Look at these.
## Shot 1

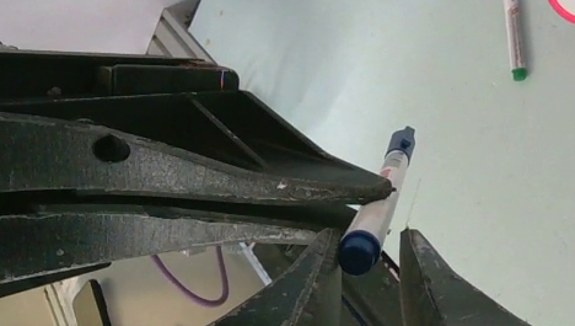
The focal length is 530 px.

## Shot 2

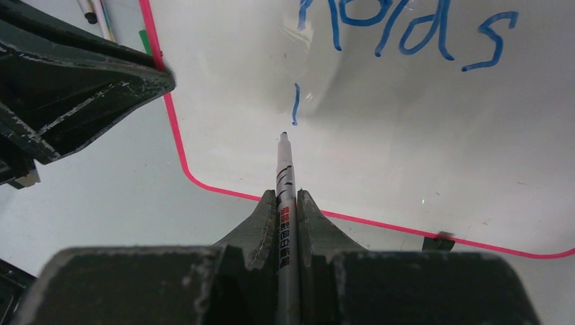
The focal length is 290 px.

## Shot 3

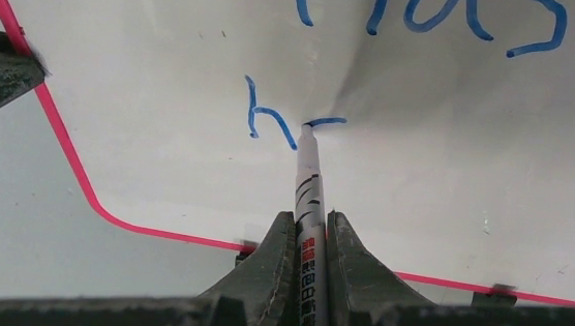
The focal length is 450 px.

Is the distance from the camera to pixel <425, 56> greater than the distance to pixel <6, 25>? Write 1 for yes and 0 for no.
0
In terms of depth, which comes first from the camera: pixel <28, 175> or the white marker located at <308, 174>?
white marker located at <308, 174>
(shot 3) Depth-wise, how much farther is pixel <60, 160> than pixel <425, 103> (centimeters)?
13.3
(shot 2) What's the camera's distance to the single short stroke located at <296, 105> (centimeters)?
19.2
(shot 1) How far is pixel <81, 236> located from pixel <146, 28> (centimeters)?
66.7
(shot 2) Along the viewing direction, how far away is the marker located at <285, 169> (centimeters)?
14.6
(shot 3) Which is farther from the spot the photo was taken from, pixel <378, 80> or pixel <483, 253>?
pixel <483, 253>
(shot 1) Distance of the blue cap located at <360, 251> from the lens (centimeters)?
13.1
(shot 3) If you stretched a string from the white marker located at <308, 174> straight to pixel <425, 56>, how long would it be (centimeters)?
5.8
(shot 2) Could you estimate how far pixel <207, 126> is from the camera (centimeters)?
22.0
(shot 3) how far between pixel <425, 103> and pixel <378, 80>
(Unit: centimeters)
2.1
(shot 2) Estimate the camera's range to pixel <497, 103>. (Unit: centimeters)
16.7
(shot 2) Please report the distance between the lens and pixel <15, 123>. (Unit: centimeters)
13.4
